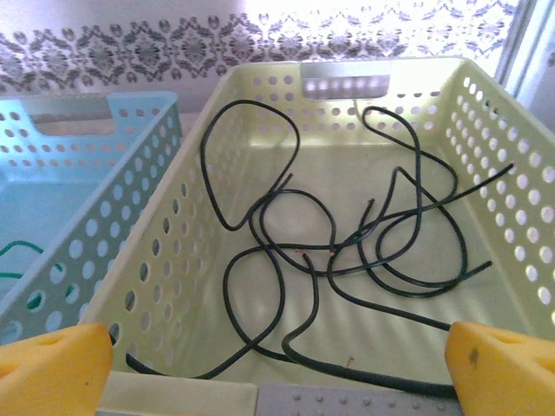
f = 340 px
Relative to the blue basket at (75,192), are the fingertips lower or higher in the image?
lower

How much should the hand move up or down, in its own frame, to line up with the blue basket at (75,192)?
down 48 mm

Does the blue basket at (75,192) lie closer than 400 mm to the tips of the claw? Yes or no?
yes

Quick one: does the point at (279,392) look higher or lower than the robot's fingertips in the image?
lower

